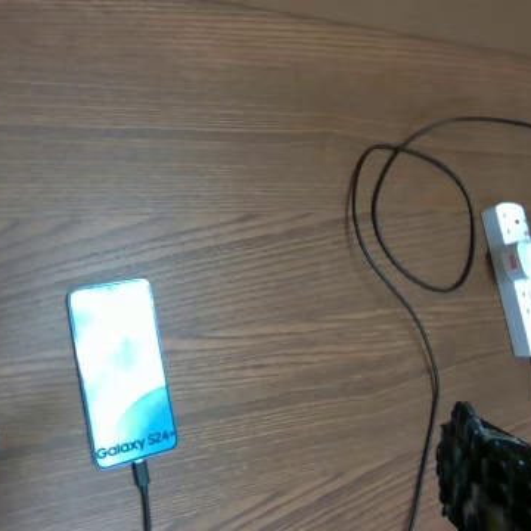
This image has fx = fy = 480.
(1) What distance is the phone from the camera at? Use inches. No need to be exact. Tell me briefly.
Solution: The range from the camera to the phone is 17 in.
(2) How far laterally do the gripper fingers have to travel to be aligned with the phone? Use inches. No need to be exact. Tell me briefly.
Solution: The side-to-side move that centers the gripper on the phone is 4 in left.
